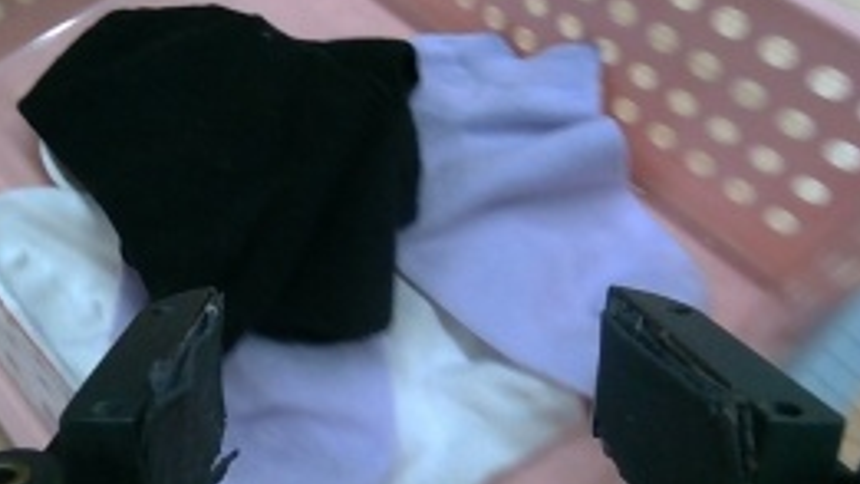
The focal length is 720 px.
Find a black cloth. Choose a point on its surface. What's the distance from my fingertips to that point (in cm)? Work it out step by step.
Where the fingertips would meet: at (404, 340), depth ≈ 11.2 cm
Black cloth: at (229, 130), depth ≈ 22.4 cm
Ahead = object depth - fingertip depth = 22.4 - 11.2 = 11.2 cm
Right of the fingertips ≈ -4.6 cm
Down from the fingertips ≈ -5.9 cm
Total distance = √(ahead² + right² + down²) = √(11.2² + (-4.6)² + (-5.9)²) = 13.5 cm
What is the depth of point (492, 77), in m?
0.251
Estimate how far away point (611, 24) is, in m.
0.224
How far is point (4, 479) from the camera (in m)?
0.068
